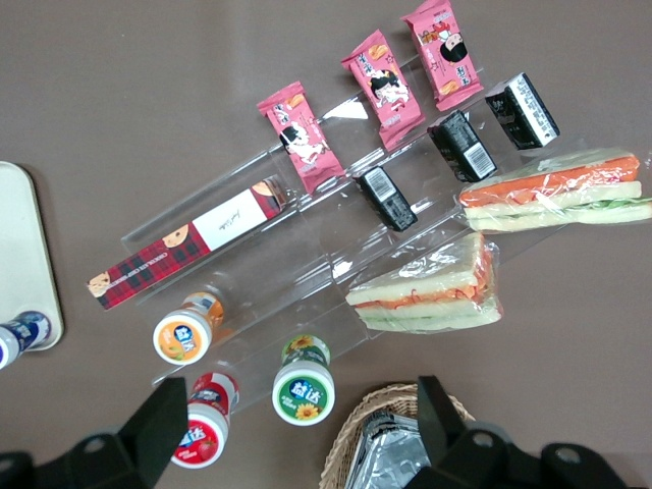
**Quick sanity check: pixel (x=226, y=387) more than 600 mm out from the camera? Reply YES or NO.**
NO

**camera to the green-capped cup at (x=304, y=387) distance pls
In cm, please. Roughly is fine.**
roughly 34 cm

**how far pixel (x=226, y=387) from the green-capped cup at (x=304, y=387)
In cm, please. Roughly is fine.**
roughly 11 cm

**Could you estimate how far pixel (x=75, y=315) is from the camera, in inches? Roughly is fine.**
roughly 22 in

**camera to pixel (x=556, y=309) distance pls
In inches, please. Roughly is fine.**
roughly 22 in

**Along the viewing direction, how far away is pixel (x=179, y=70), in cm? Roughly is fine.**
roughly 51 cm

